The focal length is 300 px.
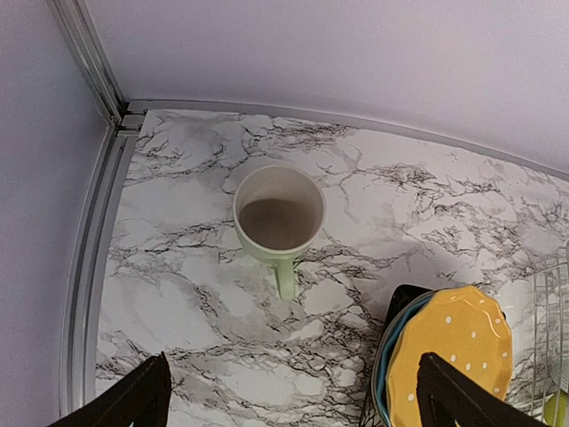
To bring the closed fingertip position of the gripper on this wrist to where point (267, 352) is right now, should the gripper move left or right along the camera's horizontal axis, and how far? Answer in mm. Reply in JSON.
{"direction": "left", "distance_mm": 26}

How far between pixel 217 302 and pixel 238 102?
286mm

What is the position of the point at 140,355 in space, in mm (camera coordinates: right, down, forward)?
(-168, 152, 285)

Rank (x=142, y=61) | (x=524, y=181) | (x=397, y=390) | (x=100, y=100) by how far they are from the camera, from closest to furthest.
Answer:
(x=397, y=390), (x=142, y=61), (x=100, y=100), (x=524, y=181)

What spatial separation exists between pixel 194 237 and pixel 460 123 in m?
0.441

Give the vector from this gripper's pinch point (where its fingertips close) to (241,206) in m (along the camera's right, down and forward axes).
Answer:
(-0.046, -0.065, 0.181)

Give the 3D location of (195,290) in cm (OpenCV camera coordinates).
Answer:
(-10.6, 7.9, 31.9)

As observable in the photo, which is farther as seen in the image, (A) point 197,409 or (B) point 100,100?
(B) point 100,100

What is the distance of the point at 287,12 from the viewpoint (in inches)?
10.92

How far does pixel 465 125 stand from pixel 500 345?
34.4cm

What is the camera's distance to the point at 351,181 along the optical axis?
0.389 m

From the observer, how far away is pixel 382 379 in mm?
258

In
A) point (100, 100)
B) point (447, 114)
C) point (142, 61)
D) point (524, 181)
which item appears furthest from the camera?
point (524, 181)

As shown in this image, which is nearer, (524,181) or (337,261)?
(337,261)

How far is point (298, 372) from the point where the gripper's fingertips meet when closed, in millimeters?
240

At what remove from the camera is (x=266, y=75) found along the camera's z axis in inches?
14.68

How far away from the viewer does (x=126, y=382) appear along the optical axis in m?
0.071

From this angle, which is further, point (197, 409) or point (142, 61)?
point (142, 61)

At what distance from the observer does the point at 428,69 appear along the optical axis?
0.335m

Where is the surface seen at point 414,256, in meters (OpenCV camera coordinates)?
(0.162, 0.048, 0.366)

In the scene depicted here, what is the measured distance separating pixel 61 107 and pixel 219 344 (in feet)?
1.135

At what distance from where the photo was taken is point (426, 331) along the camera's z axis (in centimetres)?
27.3

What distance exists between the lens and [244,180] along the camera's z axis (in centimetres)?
25.9

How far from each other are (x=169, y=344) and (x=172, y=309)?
41 mm

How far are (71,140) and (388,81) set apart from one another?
437 millimetres

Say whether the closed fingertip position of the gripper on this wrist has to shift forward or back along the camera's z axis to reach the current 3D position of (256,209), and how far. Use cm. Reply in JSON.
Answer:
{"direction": "forward", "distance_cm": 22.0}

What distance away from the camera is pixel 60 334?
0.293 meters
